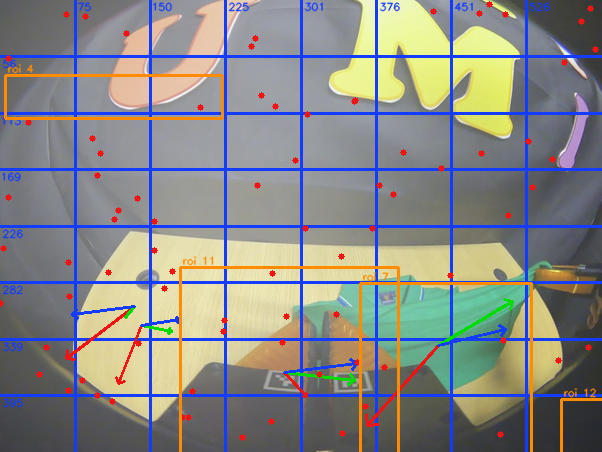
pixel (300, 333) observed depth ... 11.4 cm.
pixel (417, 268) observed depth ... 36.0 cm.
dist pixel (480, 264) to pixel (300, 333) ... 54.8 cm.
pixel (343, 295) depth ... 32.2 cm.
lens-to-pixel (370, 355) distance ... 8.2 cm.
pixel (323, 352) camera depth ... 9.0 cm.
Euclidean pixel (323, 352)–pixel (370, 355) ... 2.6 cm.
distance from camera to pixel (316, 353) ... 9.0 cm.
